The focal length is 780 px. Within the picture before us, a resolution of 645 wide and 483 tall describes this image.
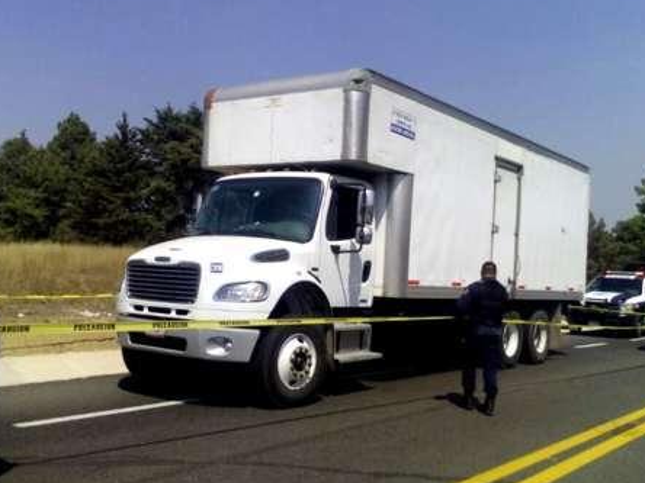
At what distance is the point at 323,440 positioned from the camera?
7032 millimetres

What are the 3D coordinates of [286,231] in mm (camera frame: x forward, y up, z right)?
(9031, 117, -413)

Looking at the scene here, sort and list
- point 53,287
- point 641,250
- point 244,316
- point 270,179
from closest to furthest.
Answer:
point 244,316
point 270,179
point 53,287
point 641,250

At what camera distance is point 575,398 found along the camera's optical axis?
10.4 metres

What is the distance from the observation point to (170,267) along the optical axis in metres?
8.41

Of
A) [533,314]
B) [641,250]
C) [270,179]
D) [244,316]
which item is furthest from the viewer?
[641,250]

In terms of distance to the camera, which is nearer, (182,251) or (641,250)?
(182,251)

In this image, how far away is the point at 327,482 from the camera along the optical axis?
5.72 meters

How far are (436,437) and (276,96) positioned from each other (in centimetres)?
487

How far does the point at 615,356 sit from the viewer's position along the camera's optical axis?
55.9 feet

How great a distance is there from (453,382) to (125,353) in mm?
4809

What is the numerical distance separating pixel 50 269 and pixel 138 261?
50.5ft

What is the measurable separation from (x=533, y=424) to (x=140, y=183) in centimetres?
6092

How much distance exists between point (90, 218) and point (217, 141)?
57653 millimetres

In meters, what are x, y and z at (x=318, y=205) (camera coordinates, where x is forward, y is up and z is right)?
(9.13, 0.42, -0.04)

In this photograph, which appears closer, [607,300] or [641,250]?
[607,300]

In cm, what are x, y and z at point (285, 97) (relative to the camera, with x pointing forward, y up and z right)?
(996, 183, -47)

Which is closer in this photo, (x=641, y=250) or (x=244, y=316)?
(x=244, y=316)

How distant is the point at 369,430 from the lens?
759 centimetres

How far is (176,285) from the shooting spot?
8.35 meters

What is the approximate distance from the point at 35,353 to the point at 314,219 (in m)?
5.12

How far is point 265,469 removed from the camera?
5978mm

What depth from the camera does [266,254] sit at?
27.9 ft
